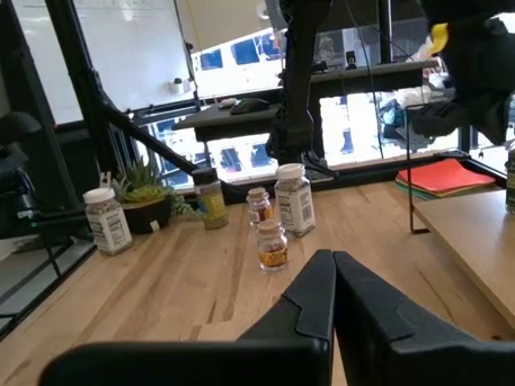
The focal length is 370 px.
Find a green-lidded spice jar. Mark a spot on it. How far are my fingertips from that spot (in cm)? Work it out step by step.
Where the fingertips would meet: at (335, 267), depth ≈ 10.9 cm
Green-lidded spice jar: at (207, 185), depth ≈ 64.2 cm
Ahead = object depth - fingertip depth = 64.2 - 10.9 = 53.3 cm
Right of the fingertips ≈ -17.1 cm
Down from the fingertips ≈ -5.4 cm
Straight-line distance = sqrt(ahead^2 + right^2 + down^2) = sqrt(53.3^2 + (-17.1)^2 + (-5.4)^2) = 56.2 cm
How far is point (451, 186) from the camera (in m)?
0.64
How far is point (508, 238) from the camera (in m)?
0.39
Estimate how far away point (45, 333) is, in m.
0.42
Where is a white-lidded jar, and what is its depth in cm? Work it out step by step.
Pixel: (105, 212)
Edges: (97, 189), (117, 252)
Size in pixels = sqrt((117 - 97)^2 + (252 - 189)^2) = 66 px
Physical size ≈ 10.9 cm
Depth = focal length * physical size / size in pixels = 370 * 10.9 / 66 = 61.1 cm
